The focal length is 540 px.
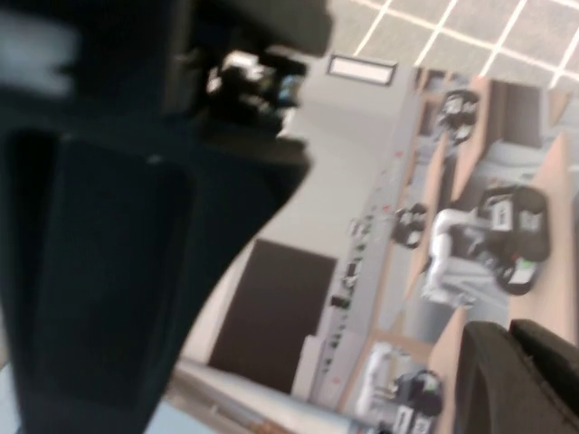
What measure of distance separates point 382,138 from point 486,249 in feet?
0.317

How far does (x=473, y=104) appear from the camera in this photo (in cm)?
35.6

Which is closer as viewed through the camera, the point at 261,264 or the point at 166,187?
the point at 166,187

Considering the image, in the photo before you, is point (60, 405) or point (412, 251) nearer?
point (60, 405)

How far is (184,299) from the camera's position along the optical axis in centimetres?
10.0

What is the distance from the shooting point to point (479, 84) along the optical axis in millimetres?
364

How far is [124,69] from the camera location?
7.3 centimetres

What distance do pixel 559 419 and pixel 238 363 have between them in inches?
10.11

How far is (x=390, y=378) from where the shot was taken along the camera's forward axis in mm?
297

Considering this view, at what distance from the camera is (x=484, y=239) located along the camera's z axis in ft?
1.031

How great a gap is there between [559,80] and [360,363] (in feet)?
0.736

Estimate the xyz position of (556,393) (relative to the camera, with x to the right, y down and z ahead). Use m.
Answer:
(0.042, 0.026, 0.085)

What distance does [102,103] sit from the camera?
0.075 metres

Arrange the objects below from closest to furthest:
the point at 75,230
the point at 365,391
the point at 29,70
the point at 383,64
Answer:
the point at 29,70 < the point at 75,230 < the point at 365,391 < the point at 383,64

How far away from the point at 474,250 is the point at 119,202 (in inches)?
10.27

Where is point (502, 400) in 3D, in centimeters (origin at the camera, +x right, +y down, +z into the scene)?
(3.1, 2.6, 8.0)

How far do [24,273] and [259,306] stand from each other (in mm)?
232

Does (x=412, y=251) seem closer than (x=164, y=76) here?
No

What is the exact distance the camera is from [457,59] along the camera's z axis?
37.7 centimetres

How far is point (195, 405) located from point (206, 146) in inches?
10.84

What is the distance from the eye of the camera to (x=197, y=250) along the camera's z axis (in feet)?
0.311

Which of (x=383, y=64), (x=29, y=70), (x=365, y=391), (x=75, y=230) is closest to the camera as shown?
(x=29, y=70)

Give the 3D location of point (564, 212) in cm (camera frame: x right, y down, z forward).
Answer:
(15.9, -0.6, 31.4)
